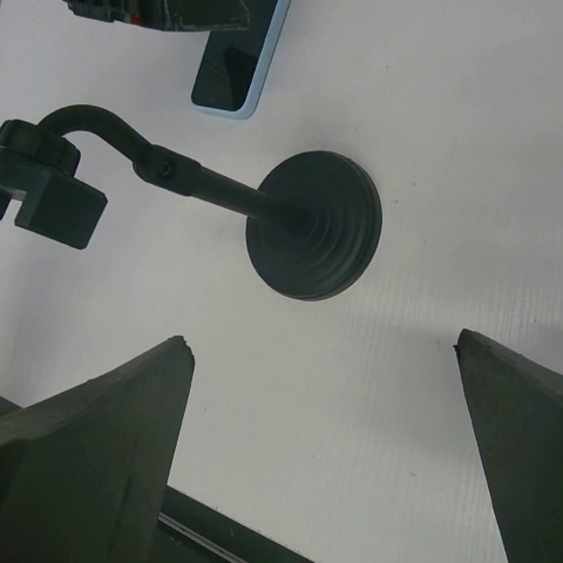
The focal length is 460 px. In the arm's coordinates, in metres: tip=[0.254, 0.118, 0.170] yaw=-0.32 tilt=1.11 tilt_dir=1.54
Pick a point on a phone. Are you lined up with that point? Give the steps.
Phone: pixel (243, 59)
Spot straight below the gripper: (455, 348)
Offset right in the image ~ -0.163 m
Offset up in the image ~ 0.246 m
Image right, in the arm's axes = (cos(yaw), sin(yaw)) = (cos(-0.32), sin(-0.32)) = (0.949, -0.315)
Image up, in the arm's axes = (-sin(yaw), cos(yaw)) = (0.315, 0.949)
Move = offset right * image right + offset up * image up = -0.163 * (0.949, -0.315) + 0.246 * (0.315, 0.949) = (-0.077, 0.285) m
Target = tip + move = (0.254, 0.118) + (-0.077, 0.285) = (0.177, 0.403) m
Length of the move = sqrt((-0.077)**2 + 0.285**2) = 0.295 m
Lined up (within 0.02 m)? 0.295 >= 0.02, so no
